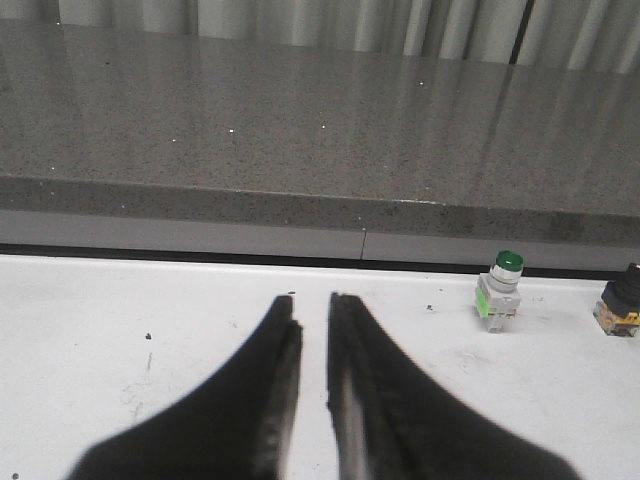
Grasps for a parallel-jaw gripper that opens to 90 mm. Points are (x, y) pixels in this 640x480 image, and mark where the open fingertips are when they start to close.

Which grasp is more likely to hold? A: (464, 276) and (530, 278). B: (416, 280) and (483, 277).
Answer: A

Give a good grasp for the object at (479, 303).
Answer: [[466, 283], [535, 283]]

